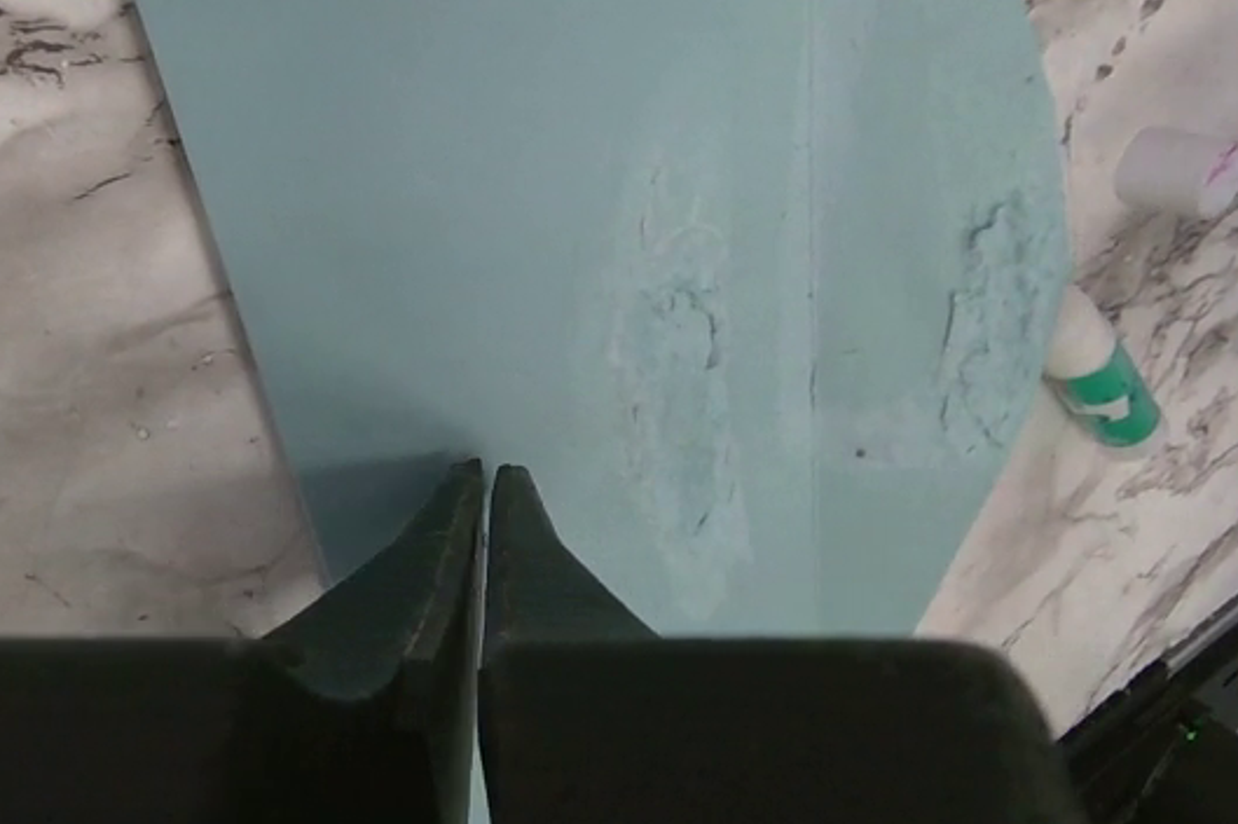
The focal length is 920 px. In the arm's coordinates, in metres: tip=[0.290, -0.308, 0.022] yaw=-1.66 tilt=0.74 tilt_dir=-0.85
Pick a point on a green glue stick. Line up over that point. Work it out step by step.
Green glue stick: pixel (1094, 375)
Going straight down, the gripper lands at: (465, 465)
Offset right in the image ≈ 0.175 m
Offset up in the image ≈ -0.014 m (as if seen from straight overhead; perspective puts the point's pixel above the landing spot)
Image right, in the arm's axes = (cos(yaw), sin(yaw)) = (cos(-1.66), sin(-1.66)) = (-0.089, -0.996)
Image up, in the arm's axes = (-sin(yaw), cos(yaw)) = (0.996, -0.089)
Move = offset right * image right + offset up * image up = 0.175 * (-0.089, -0.996) + (-0.014) * (0.996, -0.089) = (-0.030, -0.173) m
Goal = tip + move = (0.290, -0.308) + (-0.030, -0.173) = (0.260, -0.481) m
Length of the move = sqrt((-0.030)^2 + (-0.173)^2) = 0.176 m
Lined up already (within 0.02 m)? 0.176 >= 0.02, so no
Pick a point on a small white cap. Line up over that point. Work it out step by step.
Small white cap: pixel (1175, 172)
Going straight down, the gripper lands at: (465, 465)
Offset right in the image ≈ 0.192 m
Offset up in the image ≈ 0.037 m
Image right, in the arm's axes = (cos(yaw), sin(yaw)) = (cos(-1.66), sin(-1.66)) = (-0.089, -0.996)
Image up, in the arm's axes = (-sin(yaw), cos(yaw)) = (0.996, -0.089)
Move = offset right * image right + offset up * image up = 0.192 * (-0.089, -0.996) + 0.037 * (0.996, -0.089) = (0.020, -0.195) m
Goal = tip + move = (0.290, -0.308) + (0.020, -0.195) = (0.310, -0.503) m
Length of the move = sqrt(0.020^2 + (-0.195)^2) = 0.196 m
Lined up already (within 0.02 m)? 0.196 >= 0.02, so no
